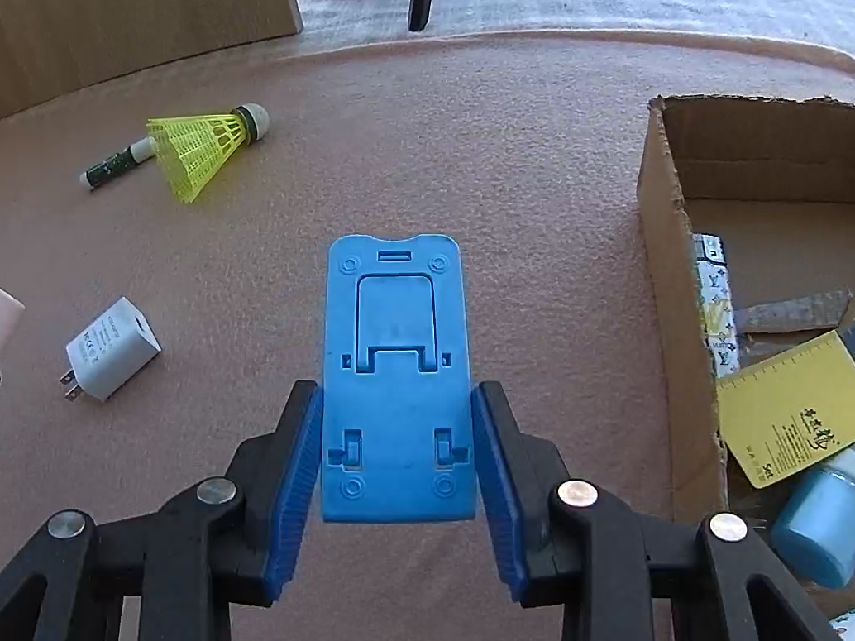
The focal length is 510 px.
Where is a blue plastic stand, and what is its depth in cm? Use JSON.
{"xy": [399, 456], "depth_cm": 10.8}
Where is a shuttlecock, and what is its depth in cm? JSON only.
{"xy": [193, 146], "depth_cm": 28.4}
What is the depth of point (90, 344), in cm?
23.6
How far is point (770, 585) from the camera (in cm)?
4.6
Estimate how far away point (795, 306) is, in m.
0.183
